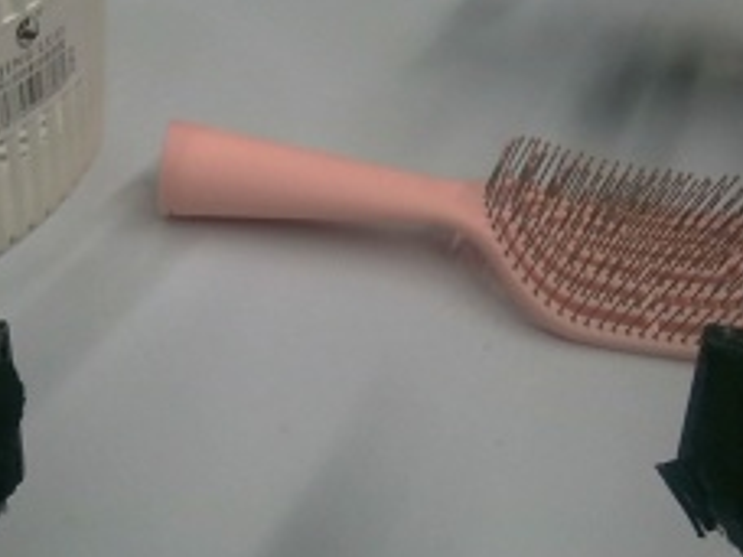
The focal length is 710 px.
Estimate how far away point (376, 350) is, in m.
0.217
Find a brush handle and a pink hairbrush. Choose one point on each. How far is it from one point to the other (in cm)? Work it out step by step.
Brush handle: at (236, 177), depth: about 22.4 cm
Pink hairbrush: at (640, 255), depth: about 24.5 cm
Offset in the image plane: about 14.1 cm
Depth offset = 24.5 - 22.4 = 2.1 cm
Total distance = sqrt(offset in the image plane^2 + depth offset^2) = sqrt(14.1^2 + 2.1^2) = 14.3 cm
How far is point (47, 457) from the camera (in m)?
0.179
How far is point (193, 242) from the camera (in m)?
0.235
